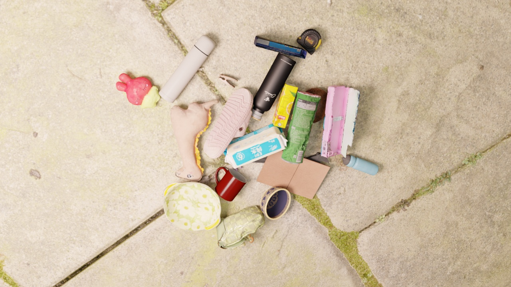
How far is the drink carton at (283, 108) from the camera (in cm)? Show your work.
Endpoints: (291, 84), (277, 127)
Physical size ≈ 14.0 cm
Size in the image = √((291 − 277)² + (127 − 84)²) = 45 px
Focal length ≈ 370 px
Distance from the camera = focal length × physical size / size in the image = 370 × 14.0 / 45 = 115.1 cm
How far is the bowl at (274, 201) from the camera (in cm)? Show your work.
Endpoints: (274, 187), (274, 219)
Physical size ≈ 11.1 cm
Size in the image = 219 − 187 = 32 px
Distance from the camera = focal length × physical size / size in the image = 370 × 11.1 / 32 = 128.3 cm
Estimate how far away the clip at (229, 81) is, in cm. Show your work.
Endpoints: (219, 77), (235, 85)
Physical size ≈ 5.6 cm
Size in the image = √((235 − 219)² + (85 − 77)²) = 18 px
Distance from the camera = focal length × physical size / size in the image = 370 × 5.6 / 18 = 115.1 cm
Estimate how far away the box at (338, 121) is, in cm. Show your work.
Endpoints: (344, 86), (335, 155)
Physical size ≈ 21.8 cm
Size in the image = √((344 − 335)² + (155 − 86)²) = 70 px
Distance from the camera = focal length × physical size / size in the image = 370 × 21.8 / 70 = 115.2 cm
